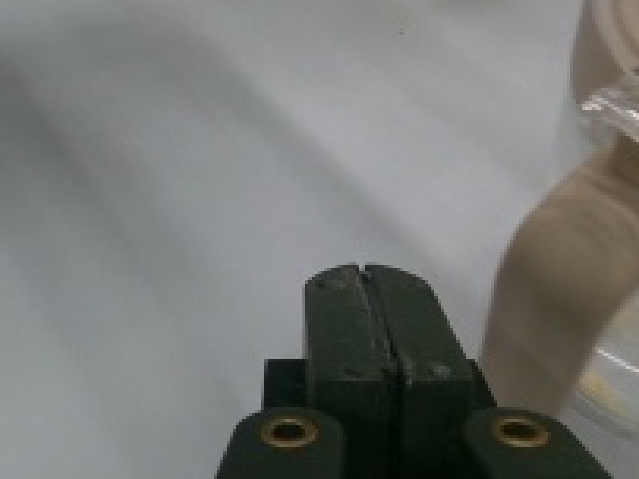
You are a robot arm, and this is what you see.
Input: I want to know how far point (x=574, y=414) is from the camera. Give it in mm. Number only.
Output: 167
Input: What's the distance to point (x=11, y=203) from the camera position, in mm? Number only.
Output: 235
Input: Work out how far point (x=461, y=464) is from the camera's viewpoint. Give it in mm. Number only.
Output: 69
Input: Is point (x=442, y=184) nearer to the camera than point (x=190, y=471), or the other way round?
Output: point (x=190, y=471)
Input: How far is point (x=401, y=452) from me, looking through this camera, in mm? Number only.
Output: 75
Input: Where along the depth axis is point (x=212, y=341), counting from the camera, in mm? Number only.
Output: 193
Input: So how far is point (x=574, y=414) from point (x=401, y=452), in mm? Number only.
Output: 109
